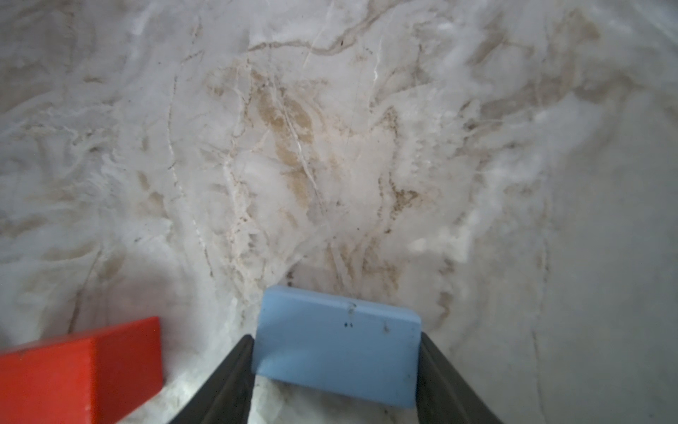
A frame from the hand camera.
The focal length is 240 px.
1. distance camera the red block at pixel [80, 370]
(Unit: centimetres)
7.9 centimetres
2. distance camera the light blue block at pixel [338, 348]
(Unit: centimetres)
8.6 centimetres
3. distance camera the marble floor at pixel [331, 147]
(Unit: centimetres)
11.6 centimetres
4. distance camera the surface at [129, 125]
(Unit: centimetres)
12.5 centimetres
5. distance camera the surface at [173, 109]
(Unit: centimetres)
12.5 centimetres
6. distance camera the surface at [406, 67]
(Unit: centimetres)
12.0 centimetres
